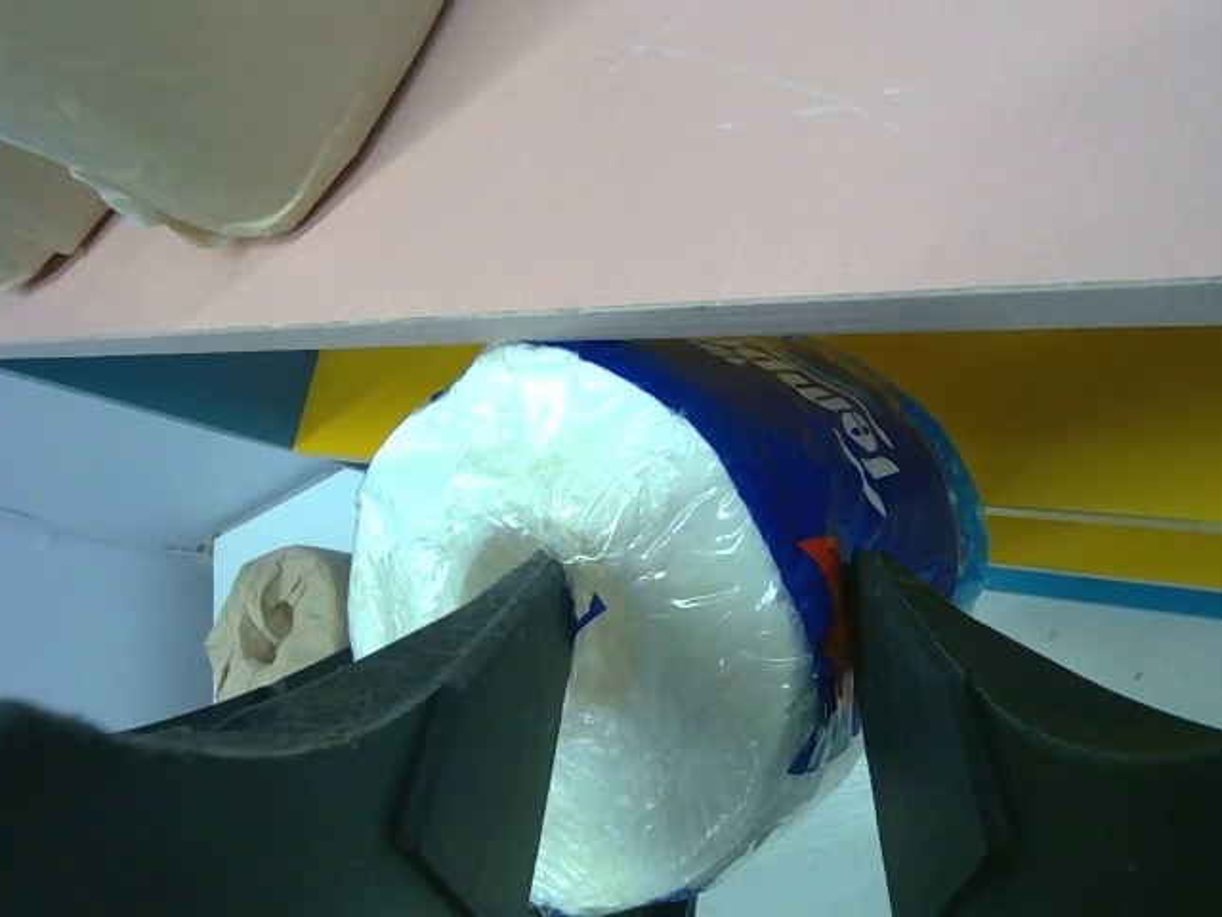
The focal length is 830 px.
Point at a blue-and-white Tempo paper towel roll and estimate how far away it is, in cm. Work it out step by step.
Location: (686, 575)
Opposite edges: (494, 349), (832, 788)
Size in pixels = sqrt((832 - 494)**2 + (788 - 349)**2) = 554 px
Physical size ~ 9.1 cm
Depth = focal length * physical size / size in pixels = 830 * 9.1 / 554 = 13.6 cm
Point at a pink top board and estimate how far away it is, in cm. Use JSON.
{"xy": [991, 155], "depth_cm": 9.8}
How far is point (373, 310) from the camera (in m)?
0.151
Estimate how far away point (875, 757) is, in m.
0.118
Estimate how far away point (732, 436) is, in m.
0.124
